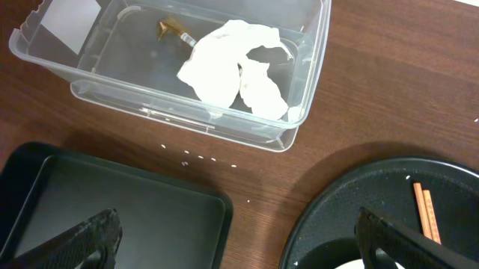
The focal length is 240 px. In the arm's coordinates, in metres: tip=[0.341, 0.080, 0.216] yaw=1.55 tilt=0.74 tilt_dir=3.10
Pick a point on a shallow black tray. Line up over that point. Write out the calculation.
Shallow black tray: at (62, 185)
Where the gripper would land: (235, 210)
Offset right in the picture ~ -0.227 m
Offset up in the picture ~ 0.027 m
Picture right, in the arm's axes = (cos(yaw), sin(yaw)) = (cos(1.55), sin(1.55)) = (0.021, 1.000)
Picture up, in the arm's axes = (-sin(yaw), cos(yaw)) = (-1.000, 0.021)
Move = offset right * picture right + offset up * picture up = -0.227 * (0.021, 1.000) + 0.027 * (-1.000, 0.021) = (-0.032, -0.226) m
Target = tip + move = (0.341, 0.080) + (-0.032, -0.226) = (0.309, -0.146) m
Distance to move = sqrt((-0.032)**2 + (-0.226)**2) = 0.228 m
Lined up already (within 0.02 m)? 0.228 >= 0.02, so no
